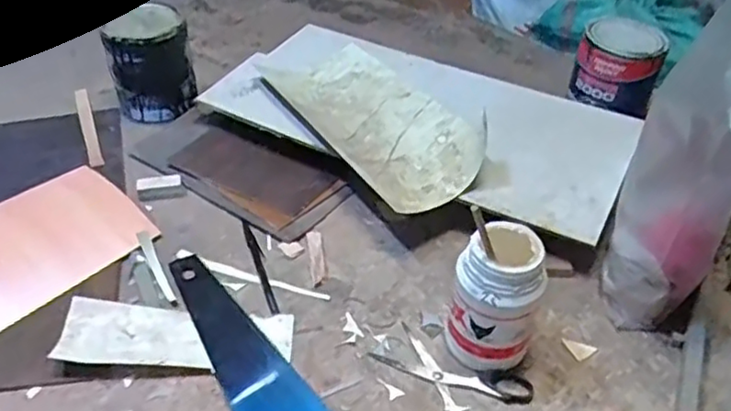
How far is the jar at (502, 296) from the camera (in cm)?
59.1
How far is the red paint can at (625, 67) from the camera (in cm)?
88.2
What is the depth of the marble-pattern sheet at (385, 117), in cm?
81.9
